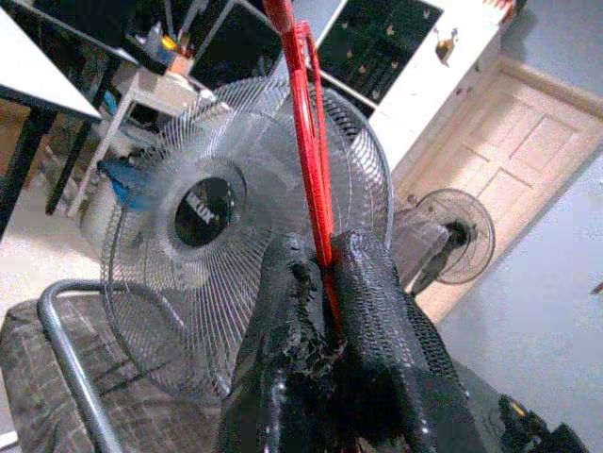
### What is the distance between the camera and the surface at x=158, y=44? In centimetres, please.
Close to 138.2 cm.

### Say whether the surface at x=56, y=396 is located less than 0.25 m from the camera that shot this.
no

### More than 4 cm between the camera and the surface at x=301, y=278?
yes

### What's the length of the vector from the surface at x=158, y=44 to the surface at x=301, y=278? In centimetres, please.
My estimate is 156.2 cm.

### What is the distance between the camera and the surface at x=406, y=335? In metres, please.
Depth: 0.061 m.

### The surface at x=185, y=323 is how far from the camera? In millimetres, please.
458 mm from the camera.

